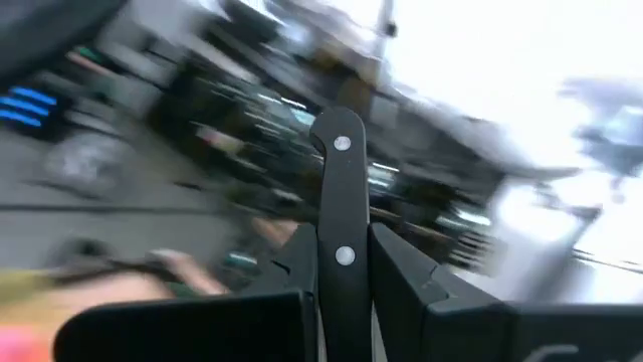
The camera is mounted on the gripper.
Input: Now find how far the point at [406, 269] is from the point at [338, 188].
a) 0.038 m
b) 0.013 m
c) 0.019 m
d) 0.027 m
Output: a)
Input: What distance separates the point at [115, 291] from the camera?
a) 0.648 m
b) 0.300 m
Output: a)
Input: depth of the point at [71, 199]
a) 2.502 m
b) 1.141 m
Output: a)
Input: Determine whether the point at [325, 257] is located at a distance greater than 0.039 m from the camera.
a) Yes
b) No
Output: a)
Input: How much distance separates the camera from the point at [156, 294]?
a) 0.357 m
b) 0.175 m
c) 0.728 m
Output: c)
Input: From where the camera sits, does the point at [406, 269] lie nearer than the point at [91, 183]?
a) Yes
b) No
Output: a)
Input: What distance is there between the point at [325, 257] and the point at [115, 291]?
a) 0.734 m
b) 0.455 m
c) 1.184 m
Output: a)
